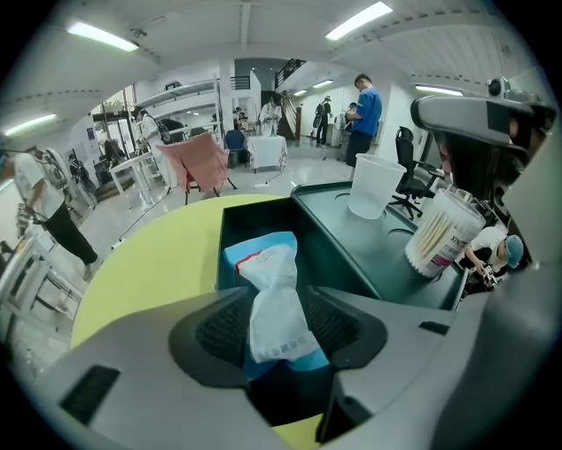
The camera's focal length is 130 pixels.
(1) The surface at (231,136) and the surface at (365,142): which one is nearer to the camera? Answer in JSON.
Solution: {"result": "surface at (365,142)"}
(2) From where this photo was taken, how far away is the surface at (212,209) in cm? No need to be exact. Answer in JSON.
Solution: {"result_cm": 33}
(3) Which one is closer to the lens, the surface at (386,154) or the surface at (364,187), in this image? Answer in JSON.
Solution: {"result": "surface at (364,187)"}
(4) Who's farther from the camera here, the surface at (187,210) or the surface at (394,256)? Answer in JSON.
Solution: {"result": "surface at (187,210)"}
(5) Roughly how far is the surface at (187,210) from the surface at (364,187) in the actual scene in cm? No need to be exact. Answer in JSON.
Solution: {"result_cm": 39}
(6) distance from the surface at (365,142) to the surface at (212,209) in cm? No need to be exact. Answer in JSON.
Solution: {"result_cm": 189}
